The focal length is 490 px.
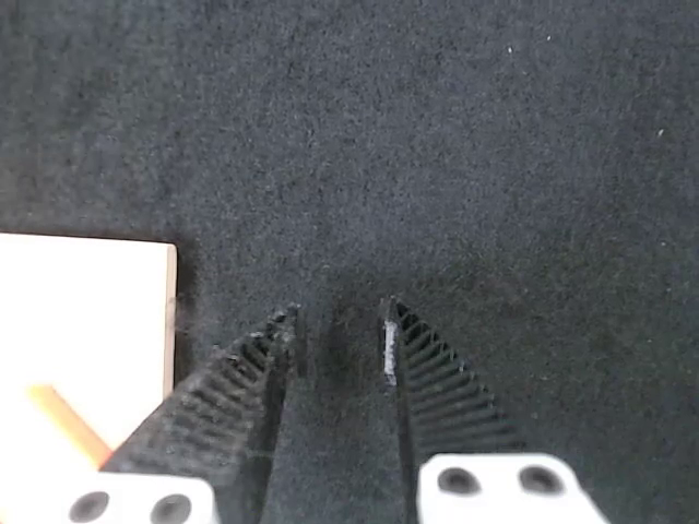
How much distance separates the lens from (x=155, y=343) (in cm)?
13.4

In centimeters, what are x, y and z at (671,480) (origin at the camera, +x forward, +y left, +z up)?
(14.5, -9.6, -6.6)

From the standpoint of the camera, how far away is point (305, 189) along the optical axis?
0.136 m

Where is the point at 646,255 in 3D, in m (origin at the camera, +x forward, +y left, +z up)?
(0.141, -0.086, 0.000)

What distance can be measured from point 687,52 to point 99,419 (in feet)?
0.628

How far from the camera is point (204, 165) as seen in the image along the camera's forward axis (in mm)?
135

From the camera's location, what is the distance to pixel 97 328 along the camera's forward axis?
133 millimetres

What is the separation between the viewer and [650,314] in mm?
142

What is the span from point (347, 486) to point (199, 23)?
134mm

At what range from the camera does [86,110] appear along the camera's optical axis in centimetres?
13.3

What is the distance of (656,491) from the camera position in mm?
145

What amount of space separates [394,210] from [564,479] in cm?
7.9

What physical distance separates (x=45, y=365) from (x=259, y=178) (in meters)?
0.076

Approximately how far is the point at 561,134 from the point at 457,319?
0.193 ft

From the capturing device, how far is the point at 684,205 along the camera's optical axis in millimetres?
141

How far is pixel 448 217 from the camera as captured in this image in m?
0.138

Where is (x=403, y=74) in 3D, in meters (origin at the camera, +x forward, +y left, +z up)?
(0.136, -0.016, 0.049)

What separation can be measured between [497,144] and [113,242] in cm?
10.8
